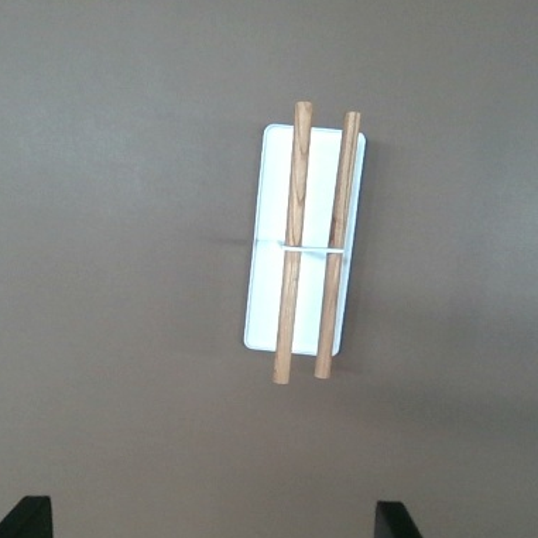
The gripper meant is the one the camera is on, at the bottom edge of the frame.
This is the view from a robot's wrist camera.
Input: how far left-right is the white tray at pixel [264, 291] relative to the hand
Output: Right by 2.7cm
Input: what is distance of the white tray to the camera
Output: About 58.2cm
Input: What is the up/down distance the TCP must travel in the tool frame to align with the white tray?
Output: Up by 6.1cm
